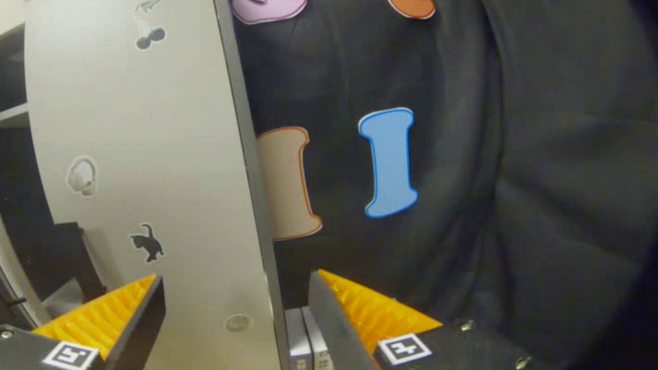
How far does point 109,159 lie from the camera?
286mm

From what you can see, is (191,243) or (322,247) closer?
(191,243)

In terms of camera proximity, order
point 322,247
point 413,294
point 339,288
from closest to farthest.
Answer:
1. point 339,288
2. point 322,247
3. point 413,294

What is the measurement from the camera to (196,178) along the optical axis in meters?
0.322

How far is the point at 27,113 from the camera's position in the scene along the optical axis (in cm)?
27.5

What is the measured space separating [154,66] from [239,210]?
0.225m

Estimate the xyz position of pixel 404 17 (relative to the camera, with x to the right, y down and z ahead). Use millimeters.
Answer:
(230, -457, 636)

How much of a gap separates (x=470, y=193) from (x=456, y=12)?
56.0 centimetres

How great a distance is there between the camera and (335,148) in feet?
2.294

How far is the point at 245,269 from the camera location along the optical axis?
0.370 meters

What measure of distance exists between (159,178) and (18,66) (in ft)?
1.761

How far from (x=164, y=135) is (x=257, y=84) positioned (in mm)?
357

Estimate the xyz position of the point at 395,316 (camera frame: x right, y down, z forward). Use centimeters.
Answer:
(3.2, 6.1, 11.2)

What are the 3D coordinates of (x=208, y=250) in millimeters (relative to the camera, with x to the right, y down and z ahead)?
(-149, 99, 350)

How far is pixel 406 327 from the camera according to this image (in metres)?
0.104

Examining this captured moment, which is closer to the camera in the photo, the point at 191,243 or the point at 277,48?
the point at 191,243

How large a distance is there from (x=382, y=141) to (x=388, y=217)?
0.755 ft

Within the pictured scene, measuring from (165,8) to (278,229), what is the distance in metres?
0.602

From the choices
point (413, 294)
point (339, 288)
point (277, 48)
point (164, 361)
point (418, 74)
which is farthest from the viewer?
point (413, 294)

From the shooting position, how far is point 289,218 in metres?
0.728

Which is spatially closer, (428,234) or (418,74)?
(418,74)

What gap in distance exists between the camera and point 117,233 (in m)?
0.312

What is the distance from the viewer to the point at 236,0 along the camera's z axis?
534 mm
